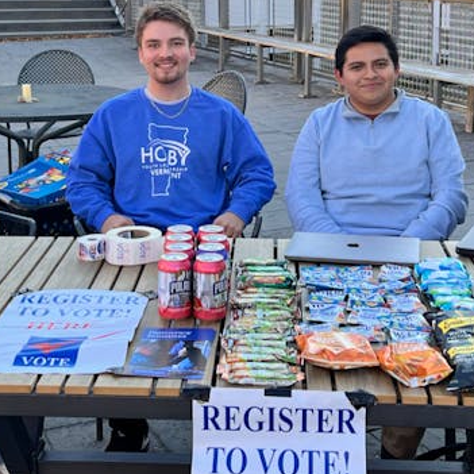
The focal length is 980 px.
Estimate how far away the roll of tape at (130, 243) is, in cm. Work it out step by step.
Endpoints: (104, 245), (163, 245)
Physical size: about 15.1 cm
Size in the image = 163 - 104 = 59 px
Depth = focal length * physical size / size in the image = 980 * 15.1 / 59 = 250.8 cm
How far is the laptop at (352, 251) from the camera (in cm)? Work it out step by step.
Endpoints: (286, 247), (419, 252)
Physical size: about 33.4 cm
Size in the image = sqrt((419 - 286)^2 + (252 - 247)^2) = 133 px
Depth = focal length * physical size / size in the image = 980 * 33.4 / 133 = 246.1 cm
